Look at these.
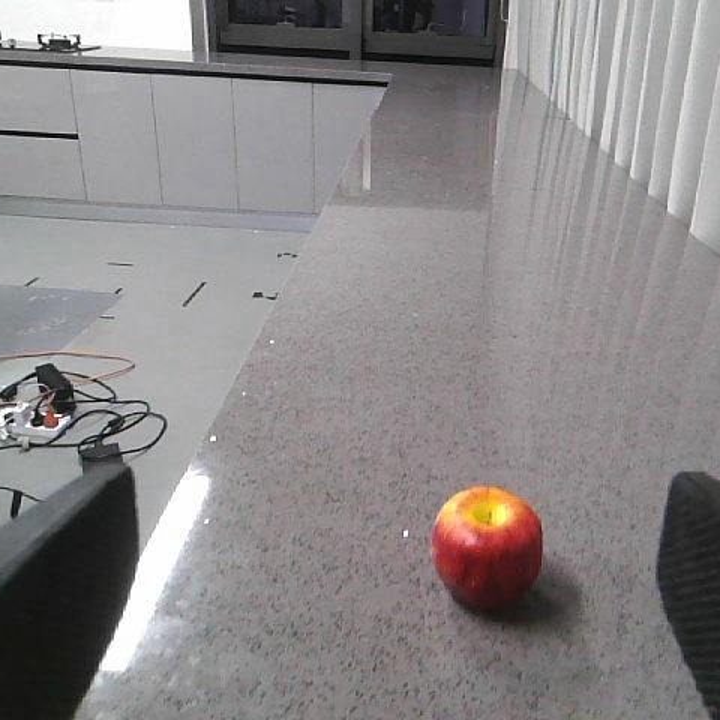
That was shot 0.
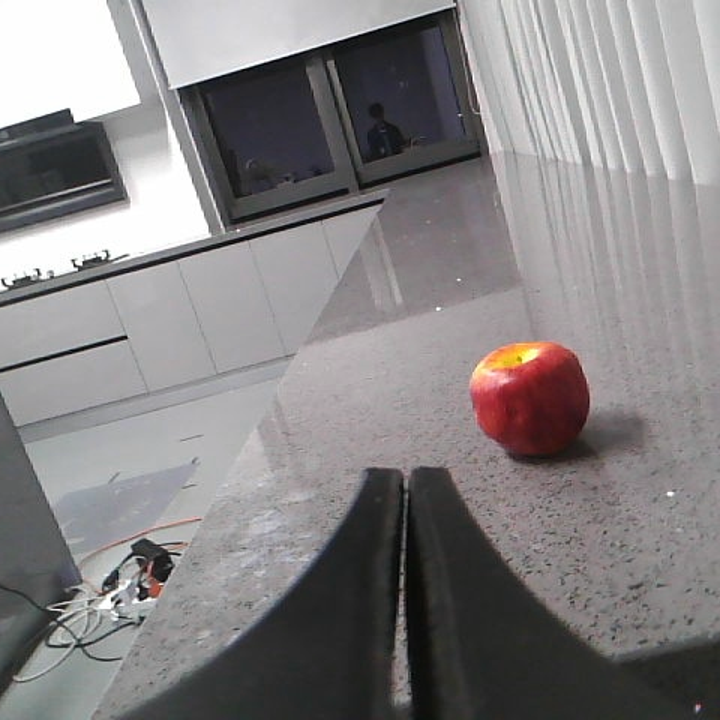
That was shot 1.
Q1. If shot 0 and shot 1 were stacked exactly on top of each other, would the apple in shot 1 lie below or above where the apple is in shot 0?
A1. Above

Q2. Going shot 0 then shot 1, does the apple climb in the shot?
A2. Yes

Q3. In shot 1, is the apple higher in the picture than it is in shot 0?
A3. Yes

